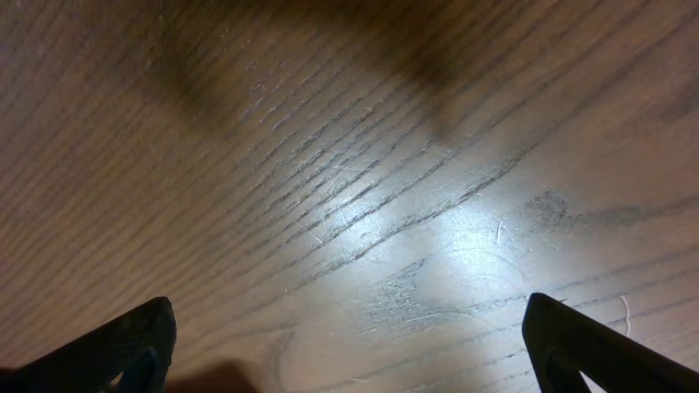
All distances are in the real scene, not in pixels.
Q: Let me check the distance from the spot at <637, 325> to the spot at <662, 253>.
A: Somewhere around 0.040 meters.
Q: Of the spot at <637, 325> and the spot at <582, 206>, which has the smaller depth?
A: The spot at <582, 206>.
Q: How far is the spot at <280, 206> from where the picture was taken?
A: The spot at <280, 206> sits about 0.144 meters away.
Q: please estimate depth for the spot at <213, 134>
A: Close to 0.131 meters.
